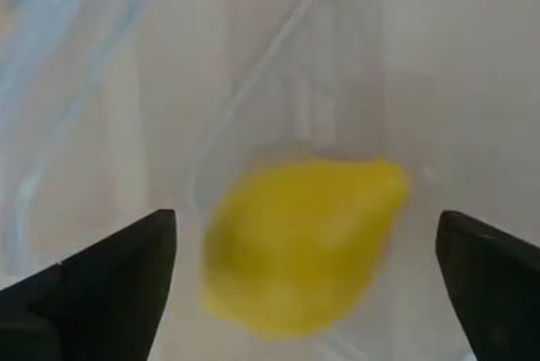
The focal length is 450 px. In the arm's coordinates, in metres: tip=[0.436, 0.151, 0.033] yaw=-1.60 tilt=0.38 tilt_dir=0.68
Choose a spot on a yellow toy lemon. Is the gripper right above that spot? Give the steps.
Yellow toy lemon: pixel (297, 233)
Going straight down, the gripper lands at: (318, 220)
Offset right in the image ≈ -0.005 m
Offset up in the image ≈ -0.003 m
Image right, in the arm's axes = (cos(yaw), sin(yaw)) = (cos(-1.60), sin(-1.60)) = (-0.029, -1.000)
Image up, in the arm's axes = (-sin(yaw), cos(yaw)) = (1.000, -0.029)
Move = offset right × image right + offset up × image up = -0.005 × (-0.029, -1.000) + (-0.003) × (1.000, -0.029) = (-0.003, 0.005) m
Goal = tip + move = (0.436, 0.151) + (-0.003, 0.005) = (0.433, 0.156) m
Distance to move = √((-0.003)² + 0.005²) = 0.006 m
Lined up (within 0.02 m)? 0.006 < 0.02, so yes
